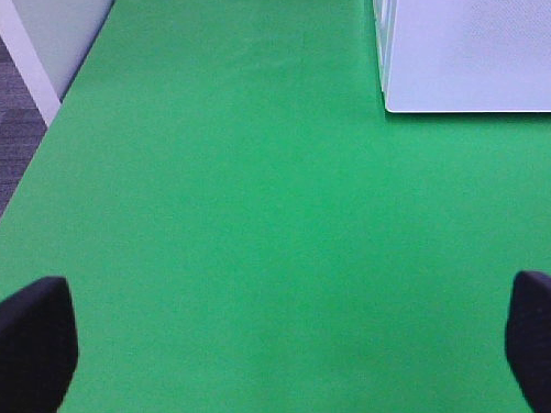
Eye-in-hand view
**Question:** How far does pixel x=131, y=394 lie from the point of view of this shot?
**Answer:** 15.1 in

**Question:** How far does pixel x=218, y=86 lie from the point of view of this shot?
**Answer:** 23.7 in

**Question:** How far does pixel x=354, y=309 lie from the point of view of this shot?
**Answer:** 16.1 in

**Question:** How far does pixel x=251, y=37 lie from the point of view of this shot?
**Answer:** 26.1 in

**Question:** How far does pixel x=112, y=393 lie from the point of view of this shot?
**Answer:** 15.1 in

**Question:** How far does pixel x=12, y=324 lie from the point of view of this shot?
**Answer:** 3.9 in

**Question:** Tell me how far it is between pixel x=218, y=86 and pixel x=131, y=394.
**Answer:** 13.5 in

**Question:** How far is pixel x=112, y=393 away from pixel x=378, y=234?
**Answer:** 9.1 in

